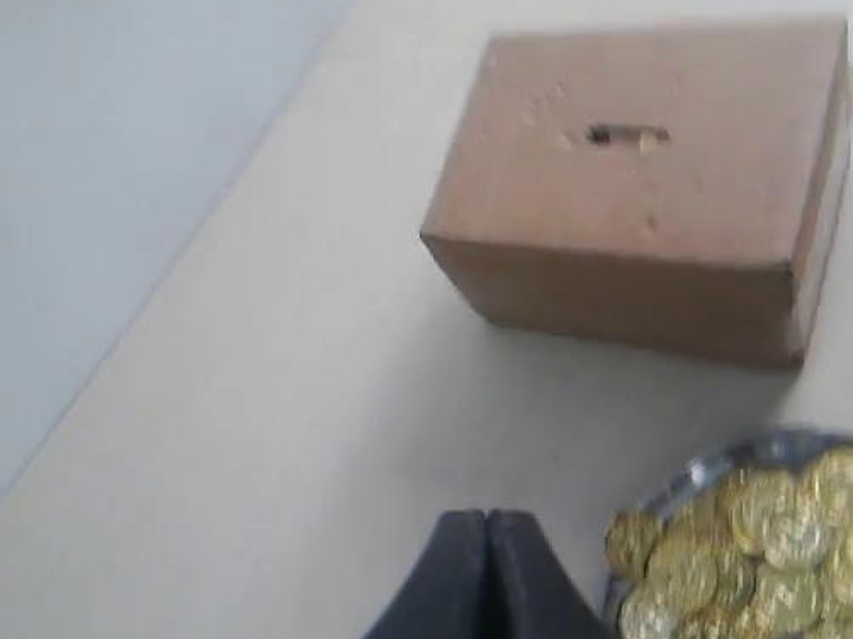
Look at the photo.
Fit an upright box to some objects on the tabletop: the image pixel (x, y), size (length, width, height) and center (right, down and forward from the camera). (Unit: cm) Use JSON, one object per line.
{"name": "brown cardboard box", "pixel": [678, 189], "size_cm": [19.5, 14.3, 10.8], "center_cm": [12.3, -6.5, 46.2]}

